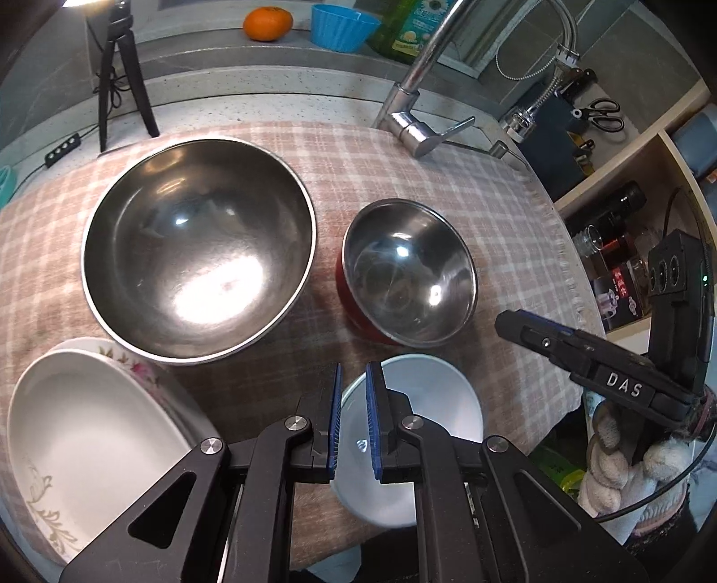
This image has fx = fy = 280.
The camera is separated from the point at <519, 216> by 14.7 inches.
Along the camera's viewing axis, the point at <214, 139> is 5.7 inches out.
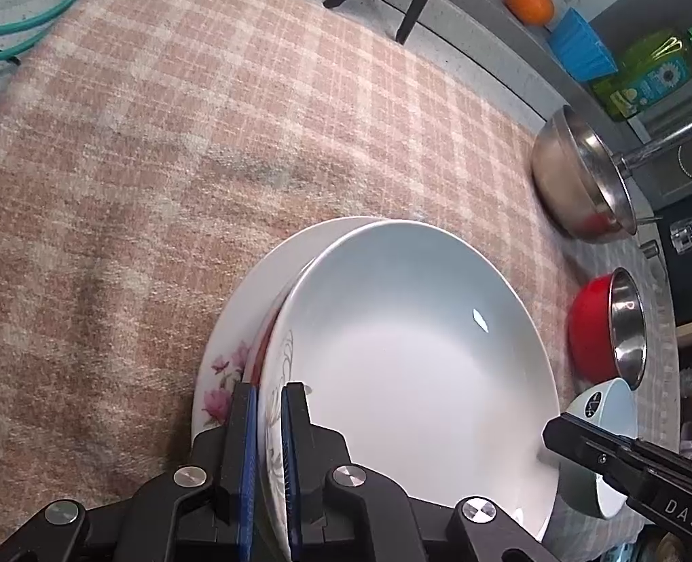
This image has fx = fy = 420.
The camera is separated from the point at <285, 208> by 8.6 inches.
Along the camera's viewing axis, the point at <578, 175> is 12.7 inches out.
